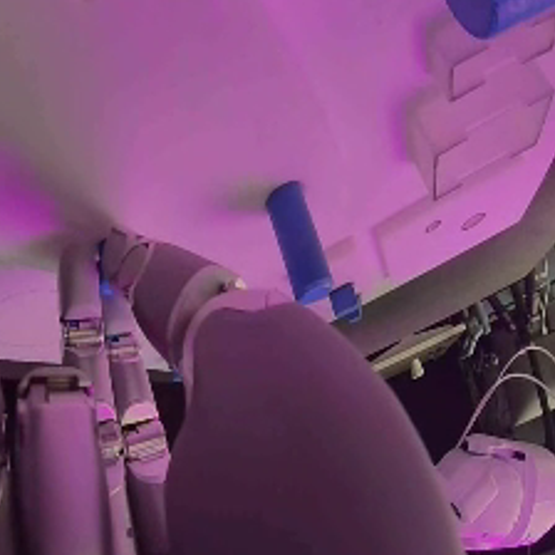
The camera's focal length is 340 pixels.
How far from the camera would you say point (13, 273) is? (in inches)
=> 5.0 inches
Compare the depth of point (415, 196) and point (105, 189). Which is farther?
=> point (415, 196)
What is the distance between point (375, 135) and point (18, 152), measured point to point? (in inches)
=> 5.7 inches
